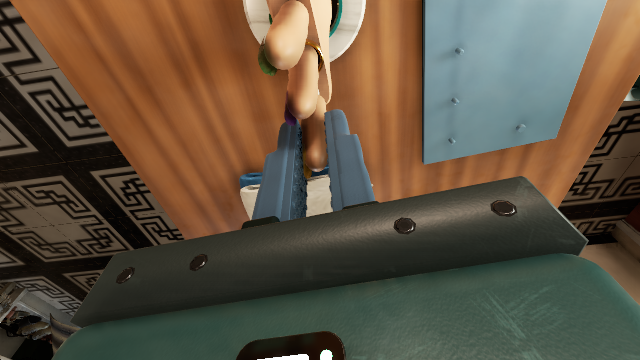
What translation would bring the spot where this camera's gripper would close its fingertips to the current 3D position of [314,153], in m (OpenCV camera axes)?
(0.000, 0.015, -0.025)

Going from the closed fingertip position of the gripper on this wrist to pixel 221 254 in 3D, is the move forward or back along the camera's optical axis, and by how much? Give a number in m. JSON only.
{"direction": "back", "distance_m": 0.084}

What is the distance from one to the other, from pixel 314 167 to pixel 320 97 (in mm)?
58

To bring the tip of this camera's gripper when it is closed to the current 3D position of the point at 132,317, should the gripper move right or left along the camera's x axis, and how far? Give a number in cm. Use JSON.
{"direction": "left", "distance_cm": 4.0}

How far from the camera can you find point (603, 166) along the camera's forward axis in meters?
1.49

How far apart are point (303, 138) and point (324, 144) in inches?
0.51

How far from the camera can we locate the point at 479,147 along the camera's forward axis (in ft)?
1.38

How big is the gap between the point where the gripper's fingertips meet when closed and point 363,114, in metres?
0.26

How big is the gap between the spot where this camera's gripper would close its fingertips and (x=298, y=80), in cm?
3.5

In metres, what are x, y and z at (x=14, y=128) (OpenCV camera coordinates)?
(-1.441, -0.243, 1.261)

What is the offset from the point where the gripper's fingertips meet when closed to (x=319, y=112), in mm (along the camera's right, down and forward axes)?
(2, -10, -3)

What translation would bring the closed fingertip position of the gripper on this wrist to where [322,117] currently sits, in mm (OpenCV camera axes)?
(4, -6, -5)

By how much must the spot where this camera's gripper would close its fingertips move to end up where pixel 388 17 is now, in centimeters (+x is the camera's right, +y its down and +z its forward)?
(8.3, -16.2, 16.2)

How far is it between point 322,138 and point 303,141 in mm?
10

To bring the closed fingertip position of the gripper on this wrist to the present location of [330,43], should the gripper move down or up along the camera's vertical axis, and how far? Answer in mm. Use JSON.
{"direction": "up", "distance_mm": 128}

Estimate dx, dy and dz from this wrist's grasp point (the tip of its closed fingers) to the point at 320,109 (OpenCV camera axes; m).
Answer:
(0.003, -0.012, 0.001)

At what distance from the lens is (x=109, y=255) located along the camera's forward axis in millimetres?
1906

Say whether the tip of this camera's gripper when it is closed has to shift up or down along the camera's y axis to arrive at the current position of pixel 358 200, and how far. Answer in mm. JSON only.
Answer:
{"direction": "down", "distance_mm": 34}

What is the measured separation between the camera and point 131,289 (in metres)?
0.07

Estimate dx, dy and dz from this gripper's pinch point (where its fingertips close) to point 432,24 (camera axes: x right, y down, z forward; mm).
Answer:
(133, -152, 159)
